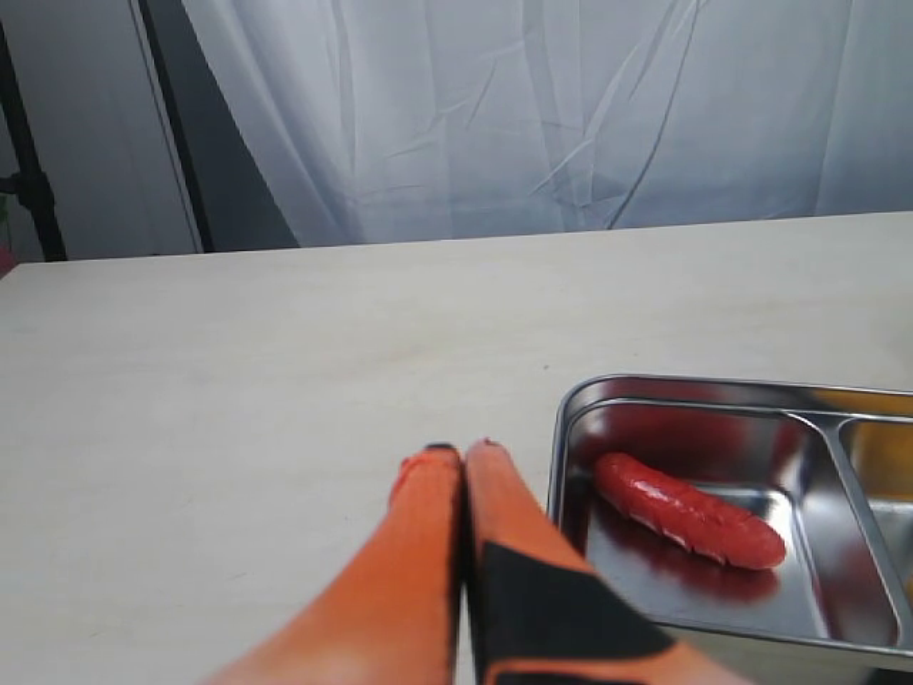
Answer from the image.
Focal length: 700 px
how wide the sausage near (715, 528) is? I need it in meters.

0.027 meters

